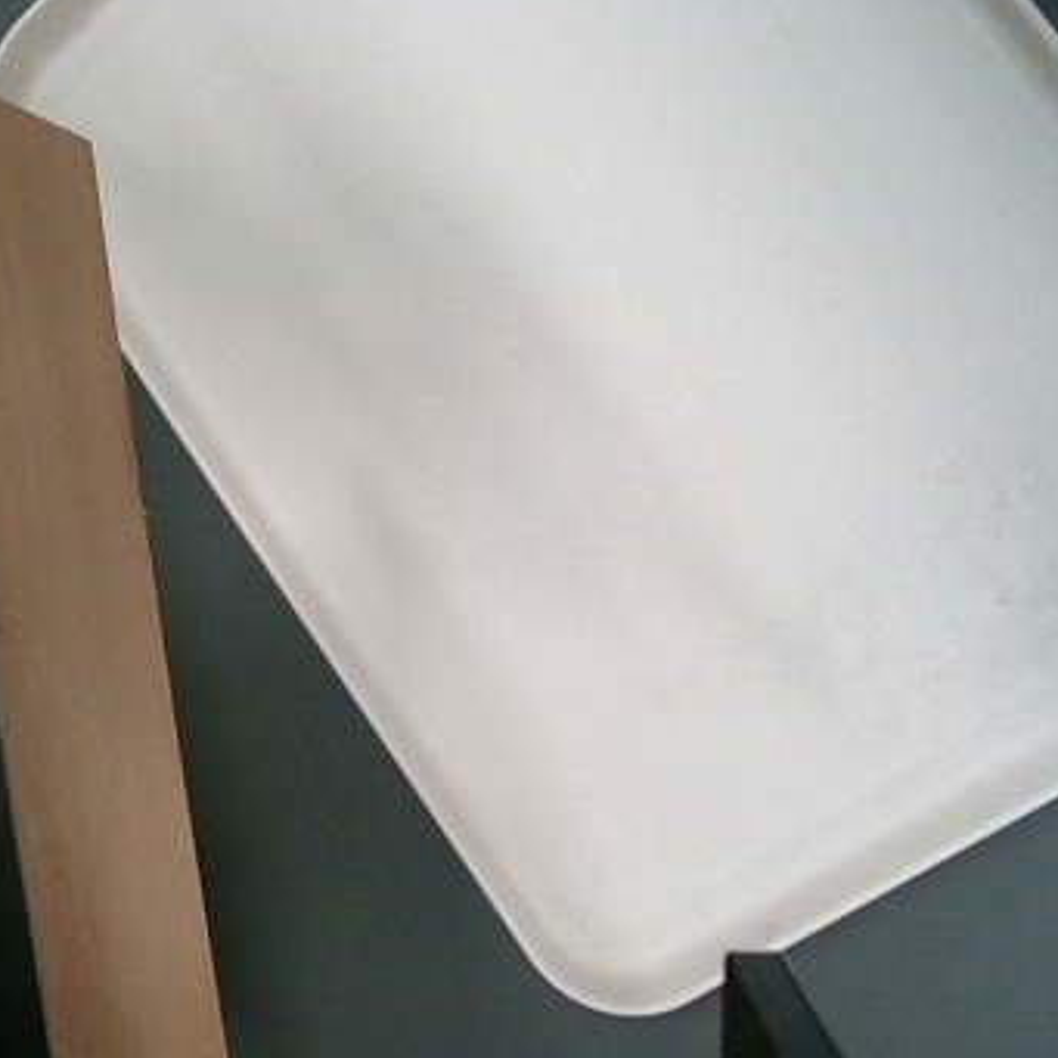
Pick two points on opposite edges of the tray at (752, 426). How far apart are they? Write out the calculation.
Real span ≈ 27.0 cm
Edge pixels: (272, 566), (1057, 43)
Apparent span = √((1057 - 272)² + (566 - 43)²) = 943 px
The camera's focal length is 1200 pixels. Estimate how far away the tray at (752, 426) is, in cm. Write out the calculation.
Distance = focal length × real span / apparent span = 1200 × 27.0 / 943 = 34.4 cm
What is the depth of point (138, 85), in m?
0.395
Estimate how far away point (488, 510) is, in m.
0.373
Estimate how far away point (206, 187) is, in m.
0.391
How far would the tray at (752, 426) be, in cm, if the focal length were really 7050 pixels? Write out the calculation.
Distance = focal length × real span / apparent span = 7050 × 27.0 / 943 = 201.9 cm
